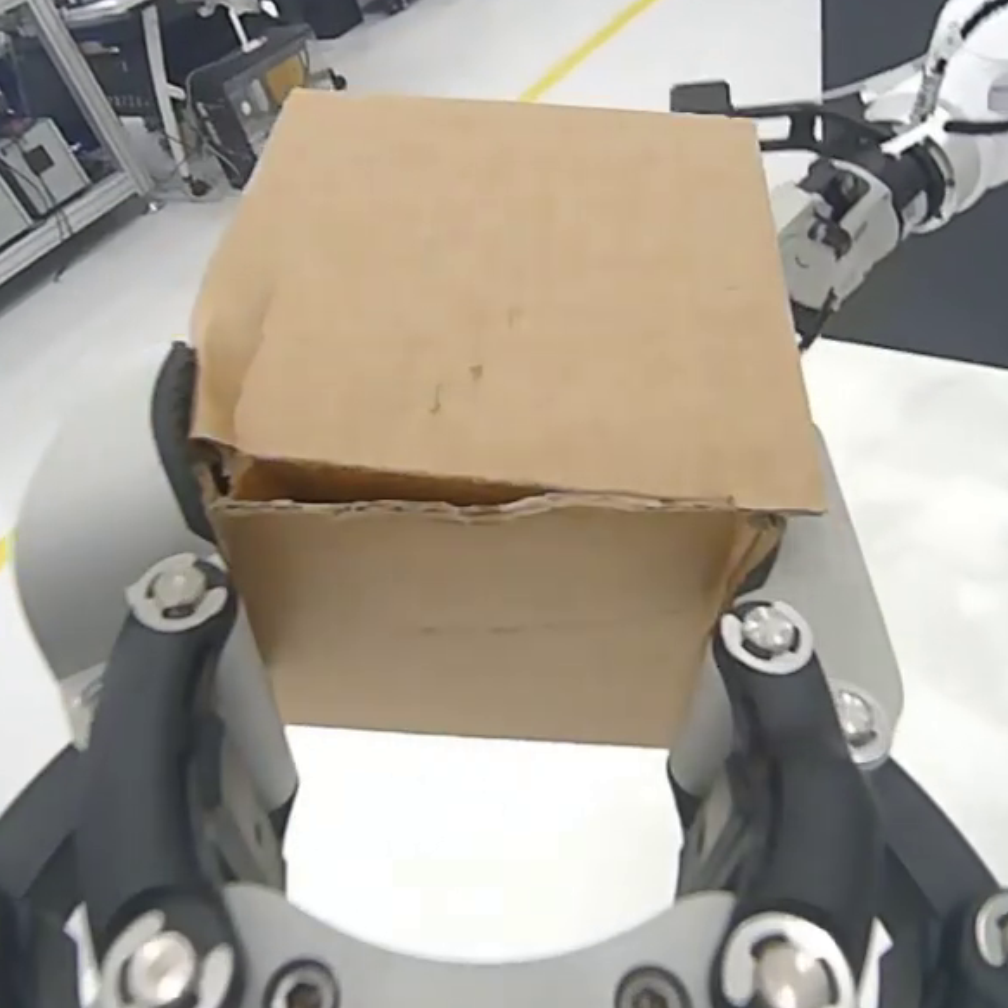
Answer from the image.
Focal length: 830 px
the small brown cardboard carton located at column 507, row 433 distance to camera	98 mm
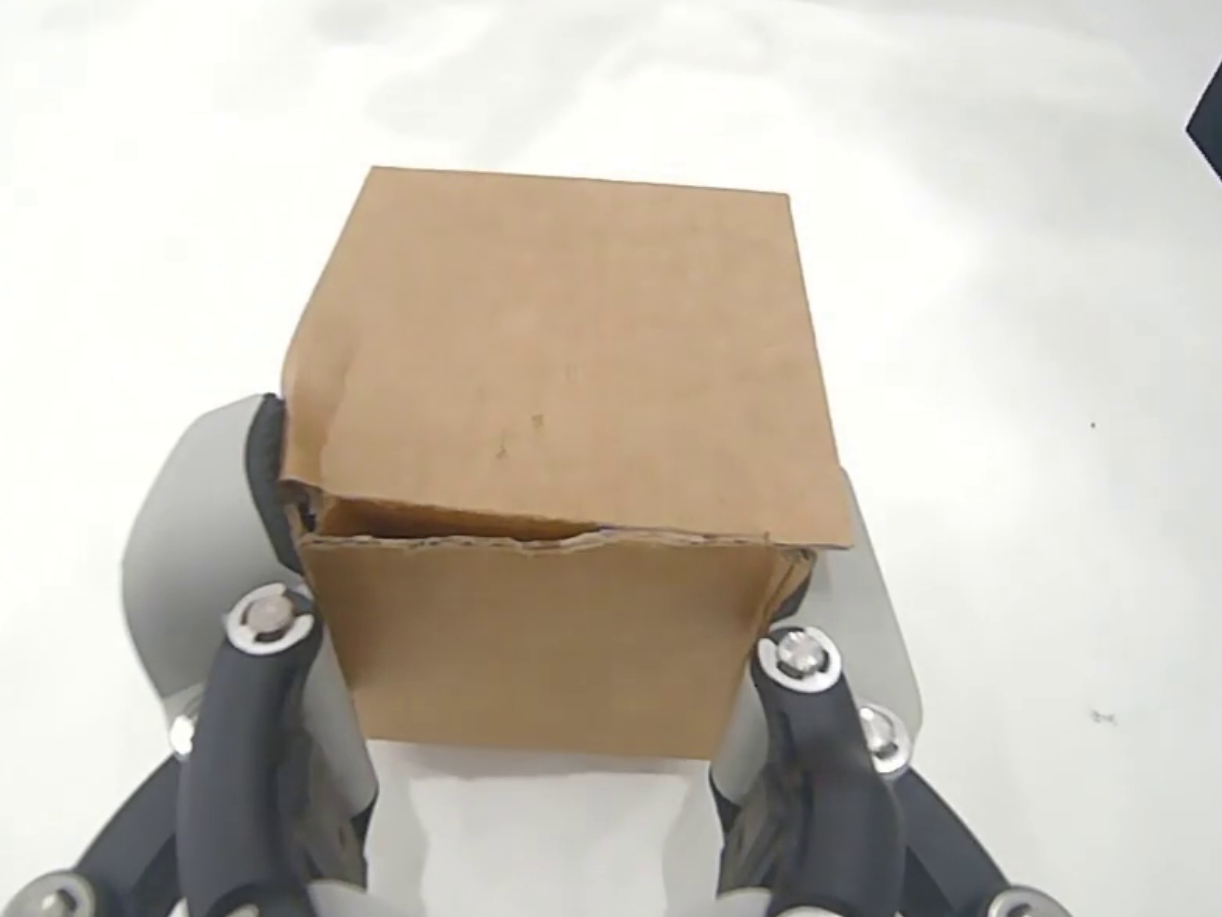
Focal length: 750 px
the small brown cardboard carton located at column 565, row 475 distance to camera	101 mm
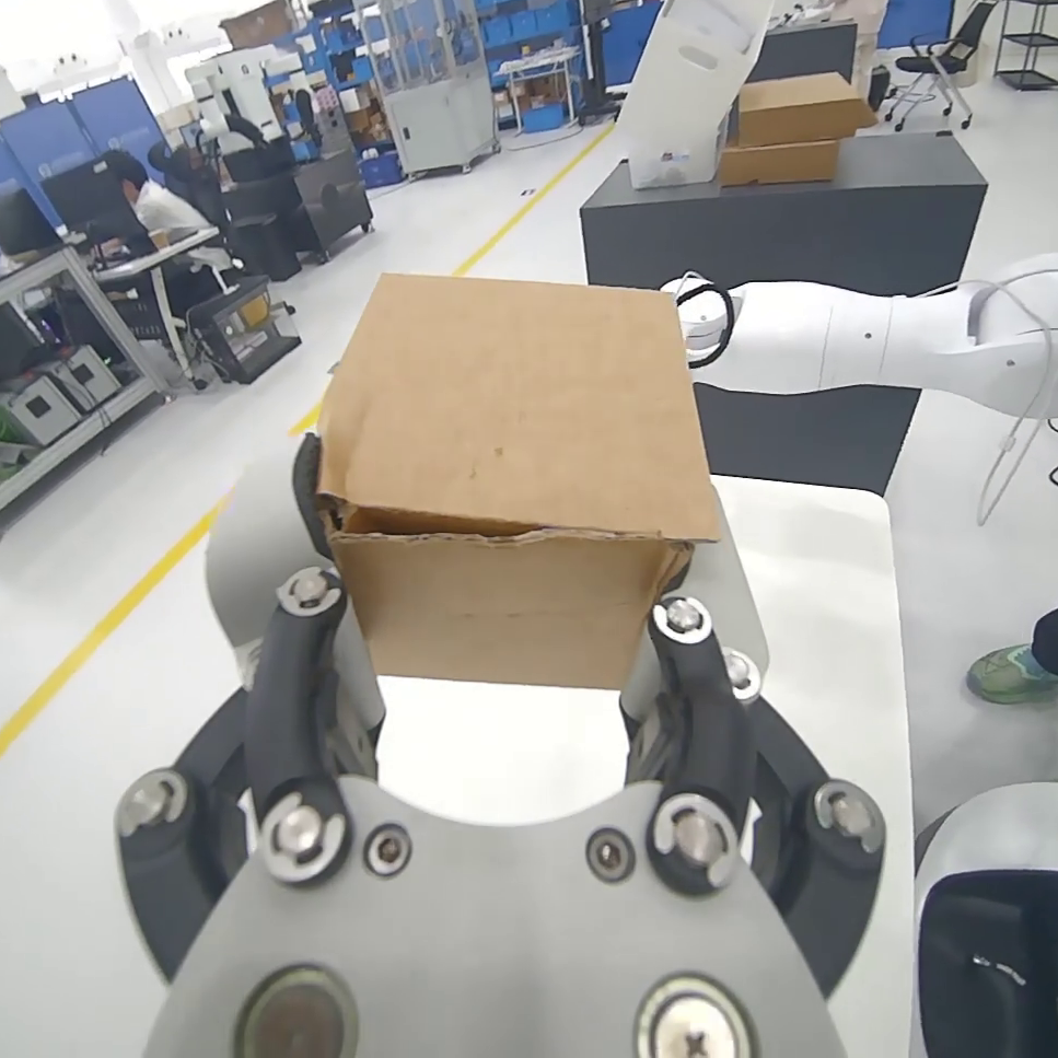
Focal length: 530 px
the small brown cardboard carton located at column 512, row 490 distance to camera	100 mm
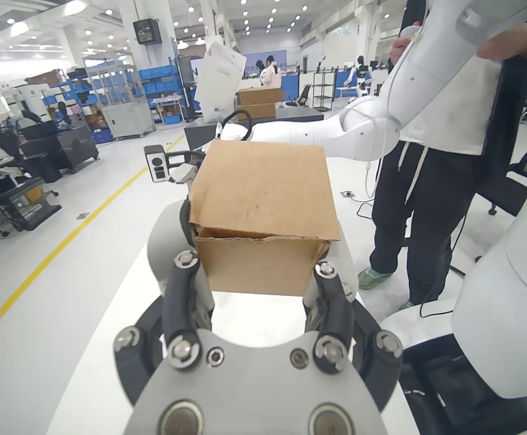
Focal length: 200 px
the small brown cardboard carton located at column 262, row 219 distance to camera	100 mm
